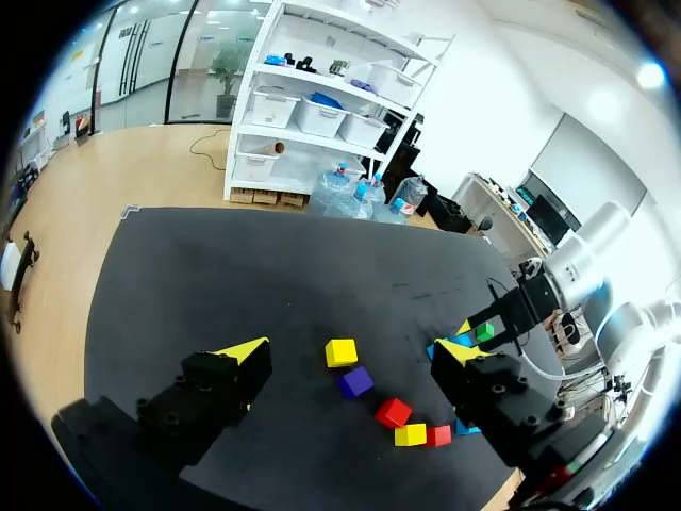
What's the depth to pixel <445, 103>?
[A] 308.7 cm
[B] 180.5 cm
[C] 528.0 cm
[B] 180.5 cm
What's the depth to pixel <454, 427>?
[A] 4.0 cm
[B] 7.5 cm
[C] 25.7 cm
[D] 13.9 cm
[C] 25.7 cm
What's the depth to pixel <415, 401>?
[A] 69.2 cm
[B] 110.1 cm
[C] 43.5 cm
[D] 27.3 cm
[D] 27.3 cm
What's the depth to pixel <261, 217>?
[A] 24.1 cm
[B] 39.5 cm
[B] 39.5 cm
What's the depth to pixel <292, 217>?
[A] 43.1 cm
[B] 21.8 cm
[A] 43.1 cm
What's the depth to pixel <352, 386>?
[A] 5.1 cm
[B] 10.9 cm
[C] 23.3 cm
[C] 23.3 cm
